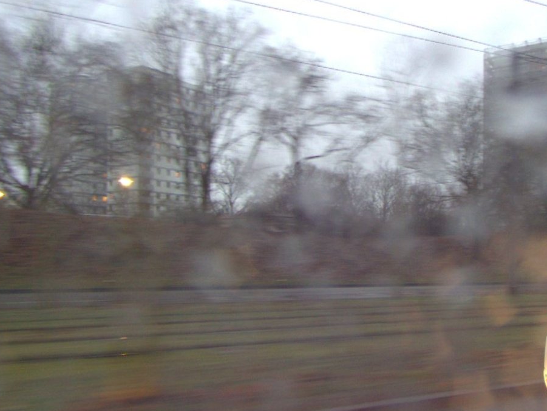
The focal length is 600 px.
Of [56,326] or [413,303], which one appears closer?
[56,326]

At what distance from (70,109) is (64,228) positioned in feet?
30.9

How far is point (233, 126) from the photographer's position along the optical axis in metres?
38.6

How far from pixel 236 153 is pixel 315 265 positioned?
953cm

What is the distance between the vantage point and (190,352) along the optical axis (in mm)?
7495

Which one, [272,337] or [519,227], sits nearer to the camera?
[272,337]

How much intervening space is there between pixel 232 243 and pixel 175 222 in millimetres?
3075

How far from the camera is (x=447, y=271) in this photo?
1220 inches

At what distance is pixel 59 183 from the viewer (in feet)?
105

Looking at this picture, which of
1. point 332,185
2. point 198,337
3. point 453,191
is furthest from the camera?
point 453,191

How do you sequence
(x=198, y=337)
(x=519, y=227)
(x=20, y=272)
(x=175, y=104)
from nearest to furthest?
(x=175, y=104)
(x=198, y=337)
(x=20, y=272)
(x=519, y=227)

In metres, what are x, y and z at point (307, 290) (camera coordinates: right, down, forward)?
(0.99, 2.32, 16.75)

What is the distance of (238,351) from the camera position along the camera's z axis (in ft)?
25.0

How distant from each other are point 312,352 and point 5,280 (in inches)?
682

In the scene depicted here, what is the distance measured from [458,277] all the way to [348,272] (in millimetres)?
5698

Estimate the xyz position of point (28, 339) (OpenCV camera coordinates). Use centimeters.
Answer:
(-333, 178, 850)

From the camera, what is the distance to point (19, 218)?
1034 inches

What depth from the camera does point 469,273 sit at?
30428 millimetres

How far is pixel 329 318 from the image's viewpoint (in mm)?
11017

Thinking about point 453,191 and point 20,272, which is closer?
point 20,272

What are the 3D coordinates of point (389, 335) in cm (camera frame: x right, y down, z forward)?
(182, 194, 911)

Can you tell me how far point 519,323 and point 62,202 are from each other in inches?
1207

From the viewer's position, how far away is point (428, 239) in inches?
1383
